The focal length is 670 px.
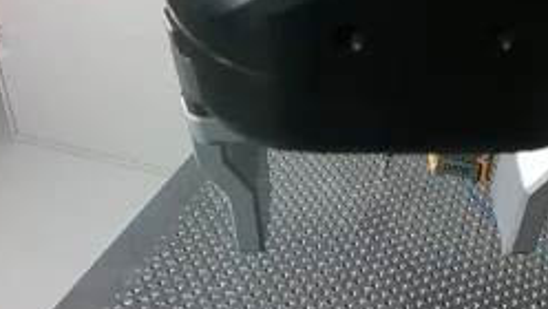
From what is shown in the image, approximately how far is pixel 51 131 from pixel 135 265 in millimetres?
1459

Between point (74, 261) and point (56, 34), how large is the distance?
61.1 cm

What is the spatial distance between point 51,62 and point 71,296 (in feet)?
4.450

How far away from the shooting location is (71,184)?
2.007 metres

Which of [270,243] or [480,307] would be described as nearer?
[480,307]

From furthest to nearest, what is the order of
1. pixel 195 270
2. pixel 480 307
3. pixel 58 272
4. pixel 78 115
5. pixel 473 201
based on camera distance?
pixel 78 115 > pixel 58 272 > pixel 473 201 > pixel 195 270 > pixel 480 307

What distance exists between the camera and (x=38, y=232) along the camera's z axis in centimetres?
182.7

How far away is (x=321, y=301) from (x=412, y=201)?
0.713 feet

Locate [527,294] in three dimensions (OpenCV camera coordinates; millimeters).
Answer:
(283, 157, 723)

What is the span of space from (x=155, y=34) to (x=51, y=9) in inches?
11.59

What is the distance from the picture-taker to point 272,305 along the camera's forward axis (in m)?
0.708

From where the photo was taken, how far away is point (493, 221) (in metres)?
0.830

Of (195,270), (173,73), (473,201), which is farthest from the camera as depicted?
(173,73)

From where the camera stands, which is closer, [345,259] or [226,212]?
[345,259]

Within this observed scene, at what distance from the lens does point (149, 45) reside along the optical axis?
1.792 m

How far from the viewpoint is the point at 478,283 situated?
2.416ft

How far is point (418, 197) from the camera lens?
2.850ft

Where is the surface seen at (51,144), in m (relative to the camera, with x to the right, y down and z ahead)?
(-0.676, -0.027, 2.144)

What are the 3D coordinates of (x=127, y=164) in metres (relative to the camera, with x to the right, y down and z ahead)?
(-0.440, 0.032, 2.078)

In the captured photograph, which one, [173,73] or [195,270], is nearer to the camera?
[195,270]

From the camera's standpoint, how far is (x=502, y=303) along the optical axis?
710mm

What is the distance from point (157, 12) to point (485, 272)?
1.206m

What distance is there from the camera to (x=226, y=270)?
752 millimetres
